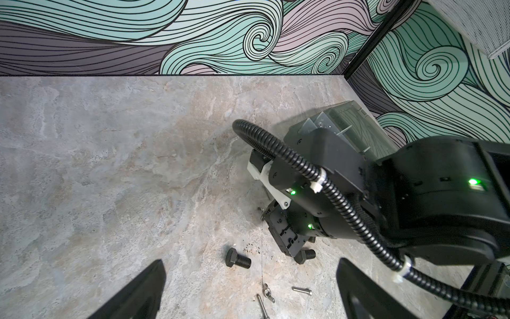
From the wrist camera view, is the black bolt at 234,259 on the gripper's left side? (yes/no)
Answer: yes
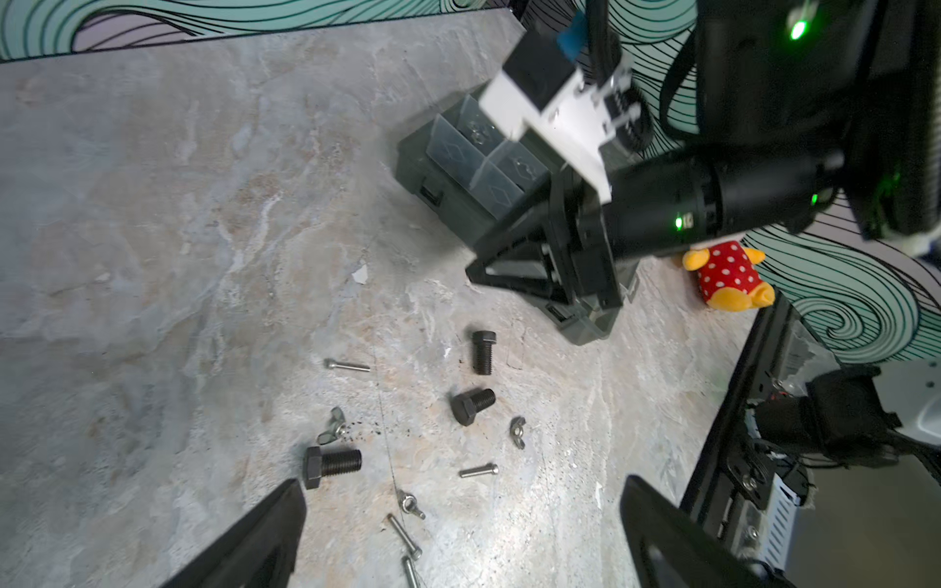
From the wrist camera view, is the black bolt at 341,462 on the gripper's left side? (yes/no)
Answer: yes
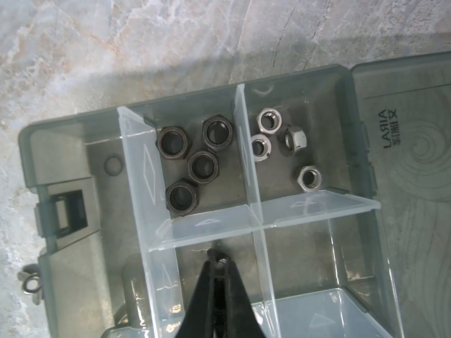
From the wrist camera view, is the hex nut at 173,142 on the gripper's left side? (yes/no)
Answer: yes
